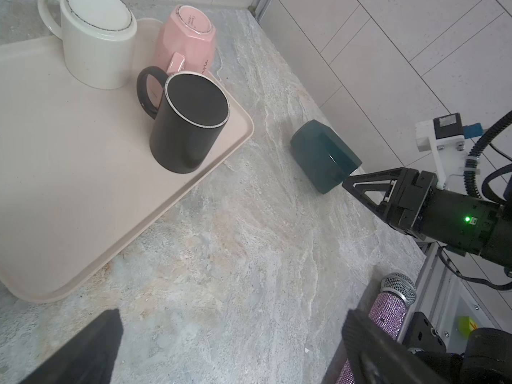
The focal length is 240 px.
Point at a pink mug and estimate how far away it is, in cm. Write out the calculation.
Position in the image: (185, 46)
Edge pixels: (158, 34), (214, 50)
Size in pixels = sqrt((214 - 158)^2 + (50 - 34)^2) = 58 px
Actual size: about 7.3 cm
Depth = focal length * actual size / size in pixels = 240 * 7.3 / 58 = 30.2 cm
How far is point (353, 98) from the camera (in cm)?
59.7
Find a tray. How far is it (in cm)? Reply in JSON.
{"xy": [24, 150], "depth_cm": 26.0}
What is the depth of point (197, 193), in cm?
33.7
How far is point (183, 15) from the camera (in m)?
0.304
